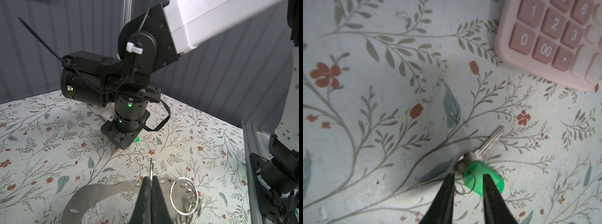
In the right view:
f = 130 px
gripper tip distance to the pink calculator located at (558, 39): 12cm
